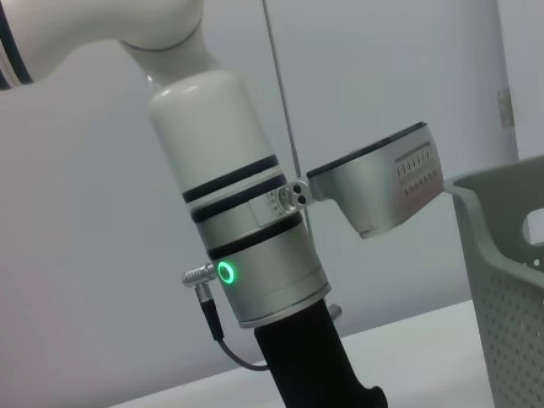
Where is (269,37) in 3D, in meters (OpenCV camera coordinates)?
(-0.002, -0.184, 0.826)

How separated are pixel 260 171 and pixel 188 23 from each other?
99mm

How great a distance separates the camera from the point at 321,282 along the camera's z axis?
0.468m

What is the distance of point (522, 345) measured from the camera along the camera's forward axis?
426mm

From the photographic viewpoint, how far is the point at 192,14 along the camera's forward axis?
0.454 m

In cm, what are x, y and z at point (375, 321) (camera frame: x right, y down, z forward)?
(12.4, 14.1, 88.9)

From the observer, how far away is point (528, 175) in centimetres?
53.7

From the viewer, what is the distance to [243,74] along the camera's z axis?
82.5 cm

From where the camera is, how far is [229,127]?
1.497ft

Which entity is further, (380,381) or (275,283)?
(380,381)

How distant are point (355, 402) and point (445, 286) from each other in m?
0.465

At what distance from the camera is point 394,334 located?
0.812 meters

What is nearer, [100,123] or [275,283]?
[275,283]

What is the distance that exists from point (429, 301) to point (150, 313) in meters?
0.333

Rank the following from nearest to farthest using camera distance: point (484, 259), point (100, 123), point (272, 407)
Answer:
1. point (484, 259)
2. point (272, 407)
3. point (100, 123)

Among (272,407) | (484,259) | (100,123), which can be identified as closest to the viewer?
(484,259)

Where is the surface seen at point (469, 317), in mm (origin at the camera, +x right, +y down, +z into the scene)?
(220, 127, 818)

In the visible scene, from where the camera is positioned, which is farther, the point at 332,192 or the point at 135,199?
the point at 135,199

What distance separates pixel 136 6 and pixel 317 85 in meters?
0.428

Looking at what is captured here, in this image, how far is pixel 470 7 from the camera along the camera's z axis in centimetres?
86.2

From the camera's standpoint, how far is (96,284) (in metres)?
0.820

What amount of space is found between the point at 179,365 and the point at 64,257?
17.6cm

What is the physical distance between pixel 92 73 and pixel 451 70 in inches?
15.92
